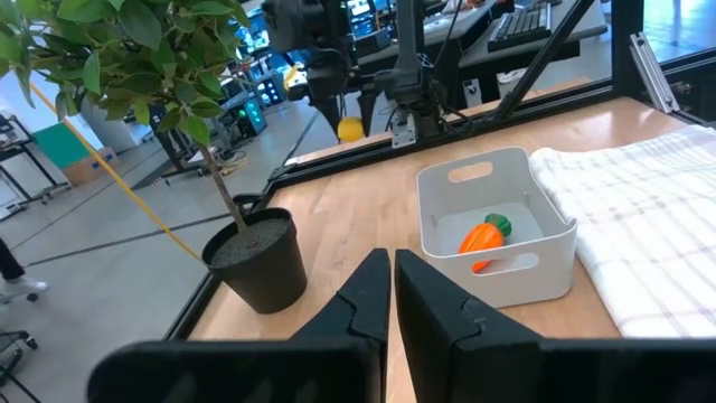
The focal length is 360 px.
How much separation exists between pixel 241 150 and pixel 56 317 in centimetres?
249.8

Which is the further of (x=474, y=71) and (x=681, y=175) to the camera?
(x=474, y=71)

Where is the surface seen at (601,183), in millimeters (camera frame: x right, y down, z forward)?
(297, -27, 444)

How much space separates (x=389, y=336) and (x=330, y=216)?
0.302 metres

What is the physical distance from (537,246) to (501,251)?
0.030 meters

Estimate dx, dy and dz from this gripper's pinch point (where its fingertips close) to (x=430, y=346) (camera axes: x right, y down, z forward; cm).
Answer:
(0.4, 0.9, -3.8)

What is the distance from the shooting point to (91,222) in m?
4.088

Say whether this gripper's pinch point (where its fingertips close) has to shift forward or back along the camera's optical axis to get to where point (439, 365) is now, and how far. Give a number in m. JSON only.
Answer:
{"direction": "back", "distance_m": 0.043}

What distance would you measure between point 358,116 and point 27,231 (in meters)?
5.871

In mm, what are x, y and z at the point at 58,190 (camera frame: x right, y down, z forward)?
(-4603, -217, 5453)

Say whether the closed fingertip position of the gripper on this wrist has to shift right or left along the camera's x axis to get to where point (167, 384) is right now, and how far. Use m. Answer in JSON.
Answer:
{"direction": "left", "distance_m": 0.030}

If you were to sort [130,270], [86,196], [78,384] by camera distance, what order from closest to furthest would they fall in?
[78,384] < [130,270] < [86,196]

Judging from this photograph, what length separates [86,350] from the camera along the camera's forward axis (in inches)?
78.96

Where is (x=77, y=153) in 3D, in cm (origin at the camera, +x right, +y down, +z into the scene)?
(-414.4, -74.9, 524.1)

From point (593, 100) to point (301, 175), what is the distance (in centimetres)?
60.0

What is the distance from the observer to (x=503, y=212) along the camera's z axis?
0.479m

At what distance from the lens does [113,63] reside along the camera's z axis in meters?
0.311

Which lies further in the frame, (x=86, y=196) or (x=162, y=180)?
(x=86, y=196)

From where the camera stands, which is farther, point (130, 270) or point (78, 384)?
point (130, 270)

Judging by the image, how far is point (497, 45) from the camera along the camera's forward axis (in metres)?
0.962

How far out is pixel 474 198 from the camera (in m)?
0.497

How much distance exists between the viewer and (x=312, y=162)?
33.27 inches

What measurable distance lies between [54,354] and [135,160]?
3.794 meters

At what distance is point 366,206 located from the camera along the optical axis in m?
0.623

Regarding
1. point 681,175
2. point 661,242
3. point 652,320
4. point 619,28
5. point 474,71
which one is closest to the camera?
point 652,320

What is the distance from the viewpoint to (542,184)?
1.563 feet

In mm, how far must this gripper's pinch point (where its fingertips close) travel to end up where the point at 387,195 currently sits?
528
